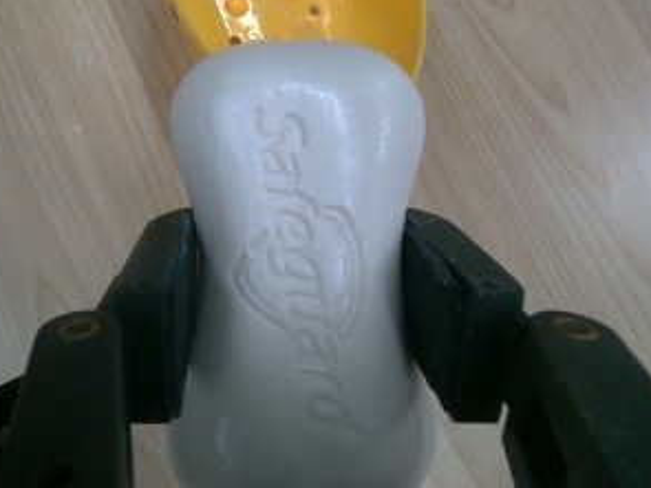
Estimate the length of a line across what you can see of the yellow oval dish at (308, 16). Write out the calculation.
True size ≈ 7.9 cm
Edge pixels: (177, 16), (424, 16)
Size in pixels = 424 - 177 = 247 px
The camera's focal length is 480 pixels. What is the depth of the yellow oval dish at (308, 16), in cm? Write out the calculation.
Depth = focal length × true size / size in pixels = 480 × 7.9 / 247 = 15.4 cm
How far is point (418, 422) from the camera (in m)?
0.09
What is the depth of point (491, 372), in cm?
7.2
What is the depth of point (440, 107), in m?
0.20
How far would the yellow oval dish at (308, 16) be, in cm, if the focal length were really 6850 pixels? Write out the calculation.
Depth = focal length × true size / size in pixels = 6850 × 7.9 / 247 = 219.1 cm
